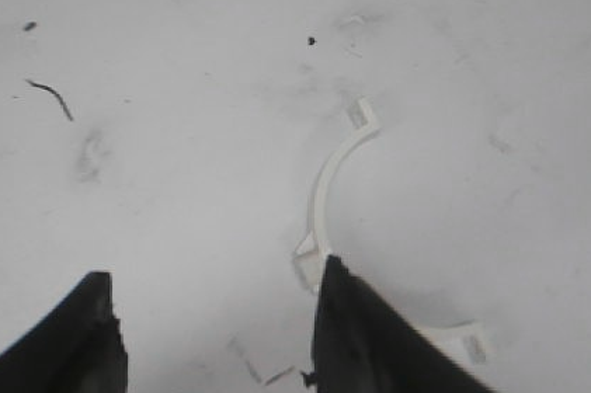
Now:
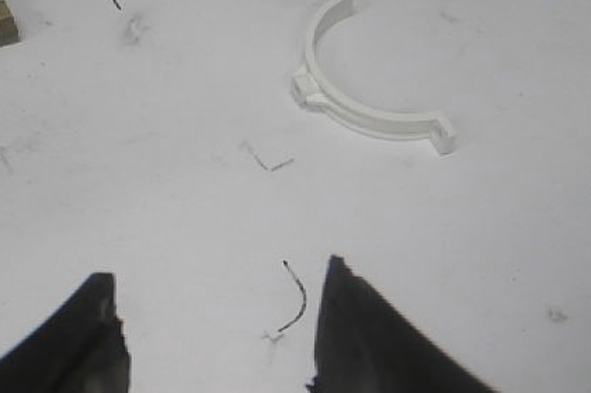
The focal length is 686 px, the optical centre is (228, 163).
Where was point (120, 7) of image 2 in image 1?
[71, 117]
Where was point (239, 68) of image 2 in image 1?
[226, 222]
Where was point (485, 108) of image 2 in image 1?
[529, 294]
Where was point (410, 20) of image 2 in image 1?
[448, 147]
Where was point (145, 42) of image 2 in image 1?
[105, 177]
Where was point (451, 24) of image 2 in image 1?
[499, 155]
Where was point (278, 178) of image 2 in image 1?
out of view
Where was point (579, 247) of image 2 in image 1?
out of view
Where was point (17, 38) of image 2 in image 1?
out of view
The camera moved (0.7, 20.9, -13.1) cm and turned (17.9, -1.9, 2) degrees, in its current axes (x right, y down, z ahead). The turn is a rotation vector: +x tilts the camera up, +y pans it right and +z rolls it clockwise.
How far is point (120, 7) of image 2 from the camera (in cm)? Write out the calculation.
Match in image 1: (71, 117)
Lens distortion: small
Without the rotation = (71, 117) rotated by (-17.9, 1.9, -2) degrees = (93, 340)
Parallax in y = 340 - 7 = 333 px
Pixels from centre = 340 - 163 = 177 px
Depth = (focal length * move down - pixels from centre * move ahead) / parallax = (686 * 20.9 - 177 * (-13.1)) / 333 = (14337.4 - (-2318.7)) / 333 = 16656.1 / 333 = 50.0 cm
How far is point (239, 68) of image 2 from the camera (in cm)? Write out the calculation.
Match in image 1: (226, 222)
Lens distortion: small
Without the rotation = (226, 222) rotated by (-17.9, 1.9, -2) degrees = (256, 451)
Parallax in y = 451 - 68 = 383 px
Pixels from centre = 451 - 163 = 288 px
Depth = (focal length * move down - pixels from centre * move ahead) / parallax = (686 * 20.9 - 288 * (-13.1)) / 383 = (14337.4 - (-3772.8)) / 383 = 18110.2 / 383 = 47.3 cm
